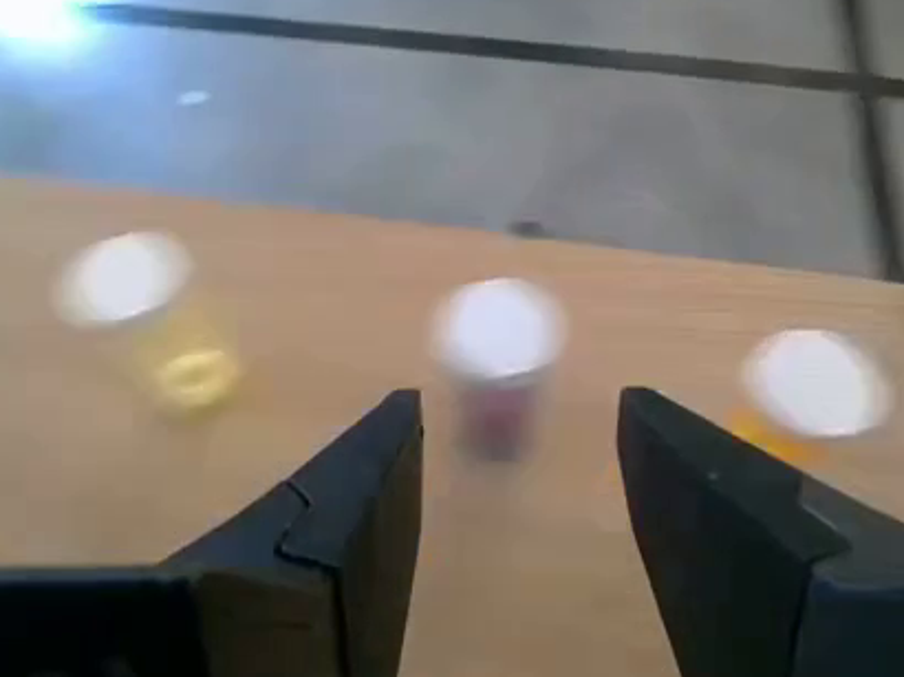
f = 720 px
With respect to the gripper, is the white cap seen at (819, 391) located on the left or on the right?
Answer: Right
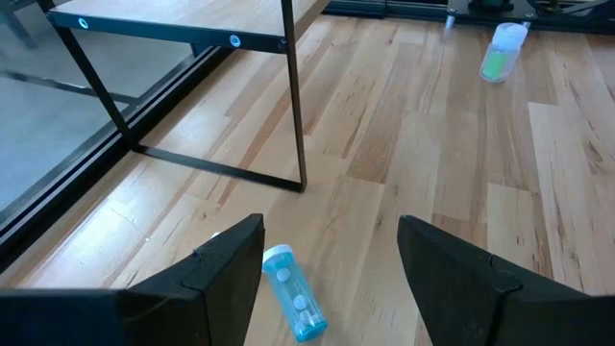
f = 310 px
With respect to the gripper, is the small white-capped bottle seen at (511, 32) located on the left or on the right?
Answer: Right
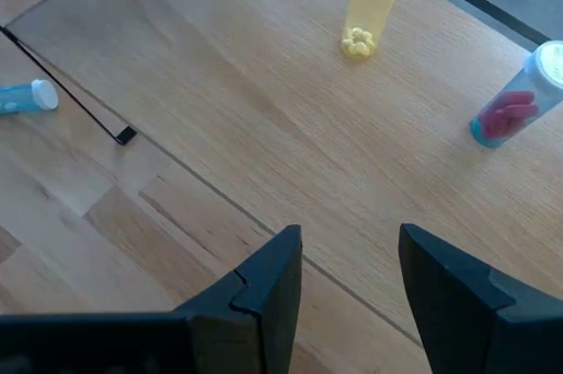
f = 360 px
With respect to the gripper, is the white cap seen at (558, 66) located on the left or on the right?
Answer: Right
